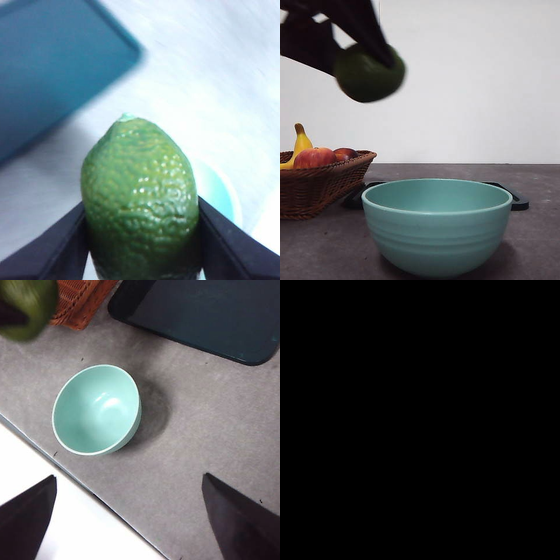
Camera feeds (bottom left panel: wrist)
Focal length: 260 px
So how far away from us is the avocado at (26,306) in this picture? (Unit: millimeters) around 175 mm
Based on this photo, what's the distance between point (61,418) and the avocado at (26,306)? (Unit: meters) around 0.186 m
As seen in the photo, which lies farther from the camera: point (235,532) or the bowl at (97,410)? the bowl at (97,410)
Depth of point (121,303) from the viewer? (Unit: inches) around 17.1 in
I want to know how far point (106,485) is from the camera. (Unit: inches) around 13.5 in
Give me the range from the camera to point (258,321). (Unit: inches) around 13.5 in
